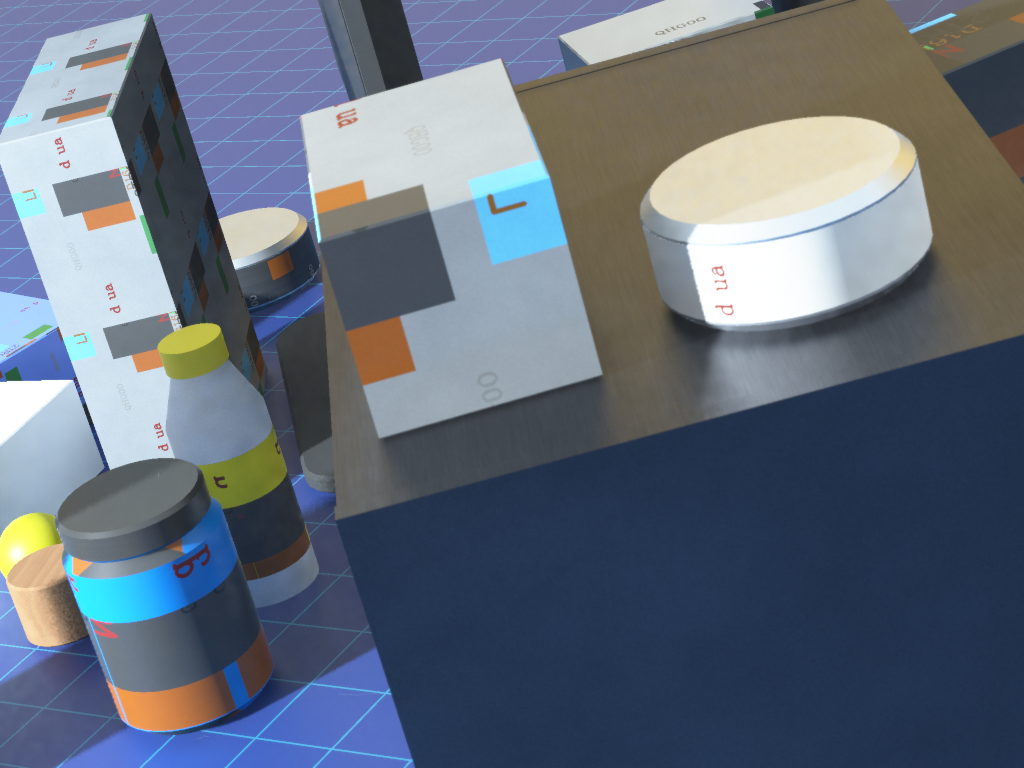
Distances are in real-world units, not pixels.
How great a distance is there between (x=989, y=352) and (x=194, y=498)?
0.485 m

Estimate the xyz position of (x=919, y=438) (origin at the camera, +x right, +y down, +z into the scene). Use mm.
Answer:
(115, 15, 775)

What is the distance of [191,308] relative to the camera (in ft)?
4.497

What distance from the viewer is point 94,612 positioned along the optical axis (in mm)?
1173

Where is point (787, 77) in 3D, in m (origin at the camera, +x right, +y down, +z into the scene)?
(0.100, -0.111, 0.996)

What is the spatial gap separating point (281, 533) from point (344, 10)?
273 millimetres

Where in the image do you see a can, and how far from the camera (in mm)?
[787, 223], 791 mm

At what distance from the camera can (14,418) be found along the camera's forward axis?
1.417 meters

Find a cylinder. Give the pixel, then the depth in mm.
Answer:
(46, 599), 1287 mm

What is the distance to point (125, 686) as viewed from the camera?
1187mm

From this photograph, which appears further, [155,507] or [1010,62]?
[155,507]

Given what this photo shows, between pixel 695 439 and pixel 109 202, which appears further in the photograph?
pixel 109 202

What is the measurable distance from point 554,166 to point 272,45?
3.737 ft

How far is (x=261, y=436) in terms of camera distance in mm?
1257

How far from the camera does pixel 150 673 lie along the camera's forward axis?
46.32 inches

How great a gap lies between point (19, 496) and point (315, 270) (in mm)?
293

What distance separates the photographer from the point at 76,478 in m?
1.445

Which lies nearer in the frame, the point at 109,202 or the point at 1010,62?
the point at 1010,62

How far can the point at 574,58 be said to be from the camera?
4.489ft
